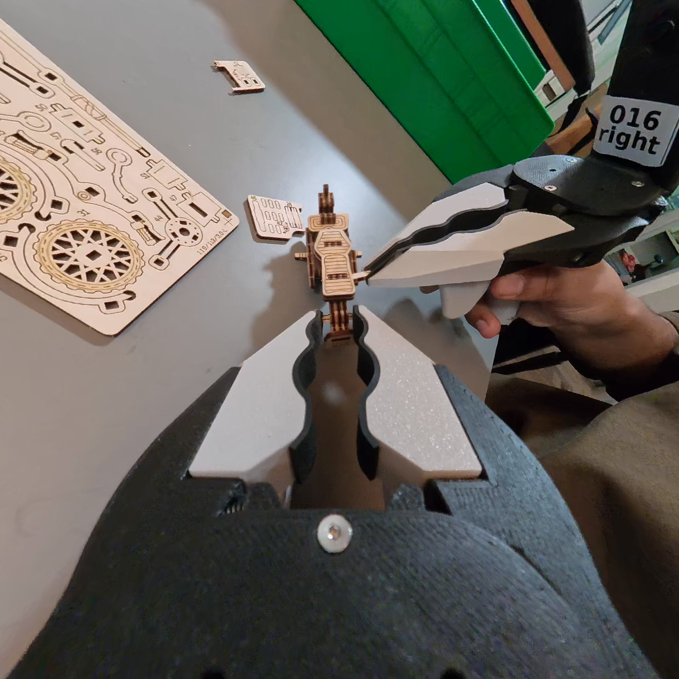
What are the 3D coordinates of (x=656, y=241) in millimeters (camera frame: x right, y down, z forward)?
(3847, -1189, 3453)

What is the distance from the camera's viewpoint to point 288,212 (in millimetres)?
183

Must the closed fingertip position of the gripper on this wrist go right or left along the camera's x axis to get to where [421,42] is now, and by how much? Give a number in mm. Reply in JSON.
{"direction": "right", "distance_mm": 75}

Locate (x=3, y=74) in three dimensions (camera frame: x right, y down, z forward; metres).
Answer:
(-0.141, -0.111, 0.119)

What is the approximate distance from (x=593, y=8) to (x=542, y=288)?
647.9 cm

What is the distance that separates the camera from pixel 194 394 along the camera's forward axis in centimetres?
12.3

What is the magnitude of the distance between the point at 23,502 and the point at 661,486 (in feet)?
0.963

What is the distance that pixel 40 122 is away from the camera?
0.398 ft

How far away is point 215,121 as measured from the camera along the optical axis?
17.7cm

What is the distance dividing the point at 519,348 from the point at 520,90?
0.288 metres

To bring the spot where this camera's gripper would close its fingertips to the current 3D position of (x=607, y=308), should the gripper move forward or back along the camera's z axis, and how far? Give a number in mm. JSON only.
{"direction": "forward", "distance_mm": 49}

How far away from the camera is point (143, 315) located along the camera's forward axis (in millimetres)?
122

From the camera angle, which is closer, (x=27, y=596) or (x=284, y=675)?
(x=284, y=675)

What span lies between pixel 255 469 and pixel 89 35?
0.233 m

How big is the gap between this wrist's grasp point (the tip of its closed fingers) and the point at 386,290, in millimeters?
78

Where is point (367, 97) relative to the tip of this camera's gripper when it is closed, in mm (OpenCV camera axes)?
(30, -240, 147)

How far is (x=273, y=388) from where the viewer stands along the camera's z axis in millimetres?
86

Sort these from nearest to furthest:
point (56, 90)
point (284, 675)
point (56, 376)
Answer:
1. point (284, 675)
2. point (56, 376)
3. point (56, 90)

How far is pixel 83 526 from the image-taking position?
0.093 meters

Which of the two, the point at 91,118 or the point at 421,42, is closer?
the point at 91,118

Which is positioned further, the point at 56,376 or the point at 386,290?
the point at 386,290

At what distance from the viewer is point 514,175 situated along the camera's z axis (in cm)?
17.2

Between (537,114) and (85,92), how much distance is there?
1.140 ft

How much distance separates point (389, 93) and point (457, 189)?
8.45 inches

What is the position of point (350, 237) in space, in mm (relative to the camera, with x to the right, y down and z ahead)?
(9, -77, 214)

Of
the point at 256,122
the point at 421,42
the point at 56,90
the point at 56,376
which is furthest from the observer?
the point at 421,42

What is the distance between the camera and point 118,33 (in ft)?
0.518
